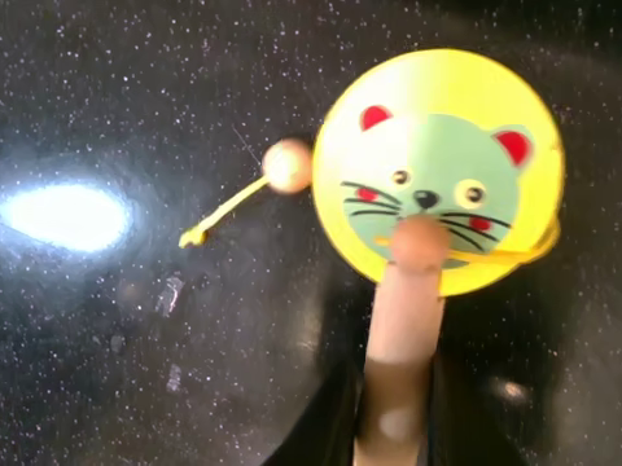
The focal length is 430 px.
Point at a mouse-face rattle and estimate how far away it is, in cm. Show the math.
Location: (438, 148)
Endpoints: (363, 274), (404, 56)
Span in pixels = √((404 − 363)² + (274 − 56)²) = 222 px
Physical span ≈ 4.3 cm
Depth = focal length × physical span ÷ span in pixels = 430 × 4.3 ÷ 222 = 8.3 cm
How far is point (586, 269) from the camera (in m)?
0.09
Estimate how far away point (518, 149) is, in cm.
8.0
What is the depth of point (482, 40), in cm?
8.7
